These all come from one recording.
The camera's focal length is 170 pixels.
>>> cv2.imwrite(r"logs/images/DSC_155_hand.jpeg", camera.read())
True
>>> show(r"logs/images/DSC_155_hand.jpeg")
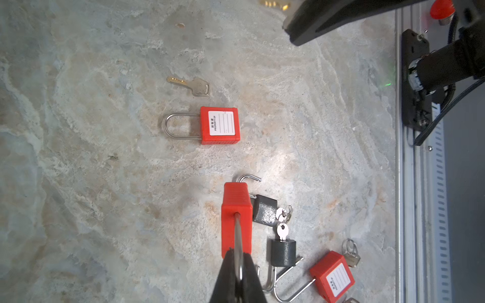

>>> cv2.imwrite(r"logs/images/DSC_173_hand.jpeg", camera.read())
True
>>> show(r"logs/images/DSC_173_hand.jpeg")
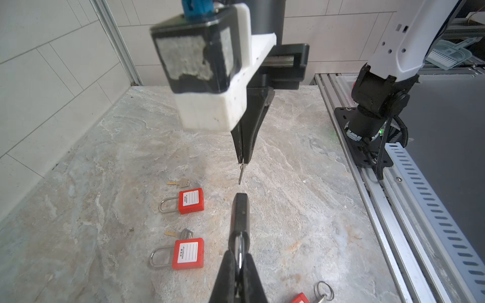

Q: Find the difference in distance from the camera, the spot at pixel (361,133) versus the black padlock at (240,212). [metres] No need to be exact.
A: Approximately 0.29 m.
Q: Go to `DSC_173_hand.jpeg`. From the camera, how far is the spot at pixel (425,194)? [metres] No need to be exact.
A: Approximately 0.32 m.
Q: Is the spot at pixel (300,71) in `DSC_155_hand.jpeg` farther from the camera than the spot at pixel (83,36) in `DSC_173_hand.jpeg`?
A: Nope.
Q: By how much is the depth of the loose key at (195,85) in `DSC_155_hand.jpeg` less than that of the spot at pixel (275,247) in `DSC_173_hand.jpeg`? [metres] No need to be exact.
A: 0.07 m.
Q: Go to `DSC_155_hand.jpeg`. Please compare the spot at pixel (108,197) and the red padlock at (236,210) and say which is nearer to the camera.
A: The red padlock at (236,210).
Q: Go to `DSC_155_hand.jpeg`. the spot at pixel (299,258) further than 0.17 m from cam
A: Yep.
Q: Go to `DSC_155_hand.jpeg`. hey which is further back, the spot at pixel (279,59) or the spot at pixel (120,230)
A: The spot at pixel (279,59).
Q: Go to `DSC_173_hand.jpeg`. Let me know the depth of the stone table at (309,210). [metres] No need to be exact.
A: Approximately 0.32 m.
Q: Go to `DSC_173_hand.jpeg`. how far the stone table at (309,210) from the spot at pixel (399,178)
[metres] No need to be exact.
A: Approximately 0.20 m.
